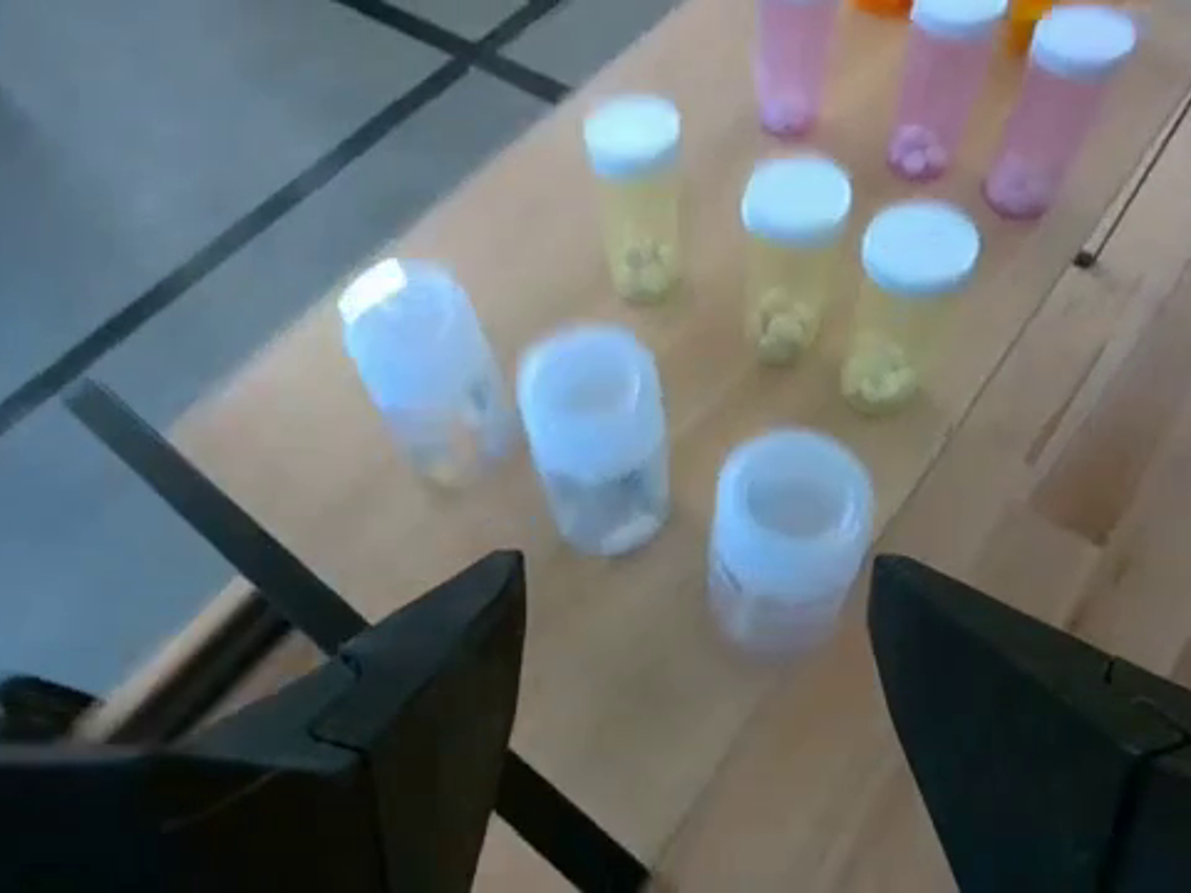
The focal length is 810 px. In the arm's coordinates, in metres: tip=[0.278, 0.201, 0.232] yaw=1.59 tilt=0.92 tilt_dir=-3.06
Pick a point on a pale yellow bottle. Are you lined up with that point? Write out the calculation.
Pale yellow bottle: pixel (919, 244)
Going straight down, the gripper lands at: (718, 758)
Offset right in the picture ≈ 0.055 m
Offset up in the picture ≈ 0.105 m
Picture right, in the arm's axes = (cos(yaw), sin(yaw)) = (cos(1.59), sin(1.59)) = (-0.019, 1.000)
Picture up, in the arm's axes = (-sin(yaw), cos(yaw)) = (-1.000, -0.019)
Move = offset right × picture right + offset up × picture up = 0.055 × (-0.019, 1.000) + 0.105 × (-1.000, -0.019) = (-0.106, 0.053) m
New position = tip + move = (0.278, 0.201) + (-0.106, 0.053) = (0.172, 0.254) m
Length of the move = √((-0.106)² + 0.053²) = 0.119 m
Lined up (within 0.02 m)? 0.119 ≥ 0.02, so no
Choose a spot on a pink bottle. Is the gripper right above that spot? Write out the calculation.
Pink bottle: pixel (1085, 38)
Going straight down, the gripper lands at: (718, 758)
Offset right in the picture ≈ 0.119 m
Offset up in the picture ≈ 0.186 m
Picture right, in the arm's axes = (cos(yaw), sin(yaw)) = (cos(1.59), sin(1.59)) = (-0.019, 1.000)
Picture up, in the arm's axes = (-sin(yaw), cos(yaw)) = (-1.000, -0.019)
Move = offset right × picture right + offset up × picture up = 0.119 × (-0.019, 1.000) + 0.186 × (-1.000, -0.019) = (-0.188, 0.115) m
New position = tip + move = (0.278, 0.201) + (-0.188, 0.115) = (0.090, 0.316) m
Length of the move = √((-0.188)² + 0.115²) = 0.220 m
Lined up (within 0.02 m)? 0.220 ≥ 0.02, so no
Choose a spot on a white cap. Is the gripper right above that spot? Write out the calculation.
White cap: pixel (797, 189)
Going straight down, the gripper lands at: (718, 758)
Offset right in the picture ≈ 0.027 m
Offset up in the picture ≈ 0.124 m
Picture right, in the arm's axes = (cos(yaw), sin(yaw)) = (cos(1.59), sin(1.59)) = (-0.019, 1.000)
Picture up, in the arm's axes = (-sin(yaw), cos(yaw)) = (-1.000, -0.019)
Move = offset right × picture right + offset up × picture up = 0.027 × (-0.019, 1.000) + 0.124 × (-1.000, -0.019) = (-0.125, 0.025) m
New position = tip + move = (0.278, 0.201) + (-0.125, 0.025) = (0.153, 0.226) m
Length of the move = √((-0.125)² + 0.025²) = 0.127 m
Lined up (within 0.02 m)? 0.127 ≥ 0.02, so no
